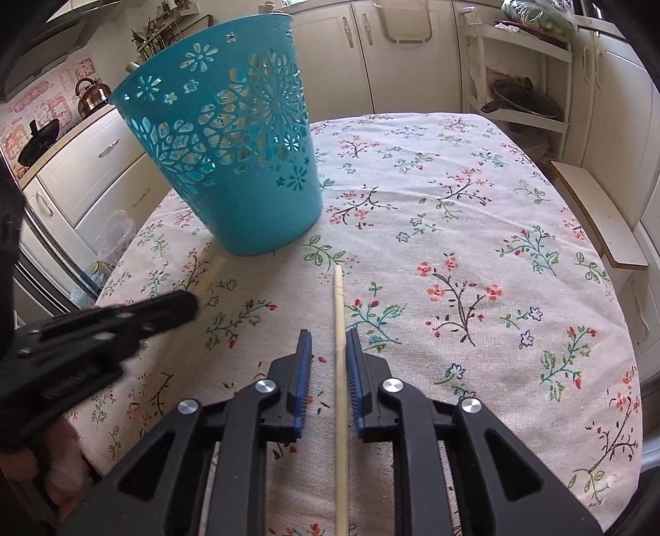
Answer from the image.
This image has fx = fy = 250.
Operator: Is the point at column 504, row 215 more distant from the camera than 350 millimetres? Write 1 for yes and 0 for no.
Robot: 0
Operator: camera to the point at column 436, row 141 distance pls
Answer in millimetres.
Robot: 247
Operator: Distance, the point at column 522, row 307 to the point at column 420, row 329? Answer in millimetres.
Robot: 63
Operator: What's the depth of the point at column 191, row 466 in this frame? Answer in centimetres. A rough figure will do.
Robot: 5
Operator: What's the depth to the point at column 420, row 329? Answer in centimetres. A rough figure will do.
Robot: 12
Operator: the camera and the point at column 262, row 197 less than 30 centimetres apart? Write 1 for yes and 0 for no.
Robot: 1
